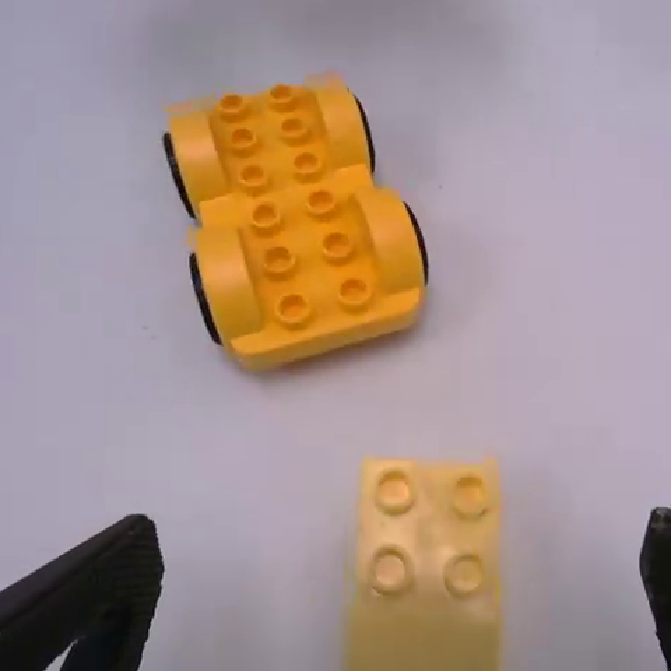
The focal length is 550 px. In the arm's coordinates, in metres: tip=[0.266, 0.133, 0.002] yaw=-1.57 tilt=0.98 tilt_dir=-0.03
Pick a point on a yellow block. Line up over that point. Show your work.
Yellow block: at (427, 617)
Where the gripper would land: (396, 559)
Error right in the picture ≈ 0.006 m
Error up in the picture ≈ -0.011 m
Picture right, in the arm's axes = (cos(yaw), sin(yaw)) = (cos(-1.57), sin(-1.57)) = (0.001, -1.000)
Picture up, in the arm's axes = (-sin(yaw), cos(yaw)) = (1.000, 0.001)
Move = error right × picture right + error up × picture up = 0.006 × (0.001, -1.000) + (-0.011) × (1.000, 0.001) = (-0.011, -0.006) m
Goal = tip + move = (0.266, 0.133) + (-0.011, -0.006) = (0.255, 0.127) m
Distance to move = √((-0.011)² + (-0.006)²) = 0.013 m
Lined up already (within 0.02 m)? 0.013 < 0.02, so yes
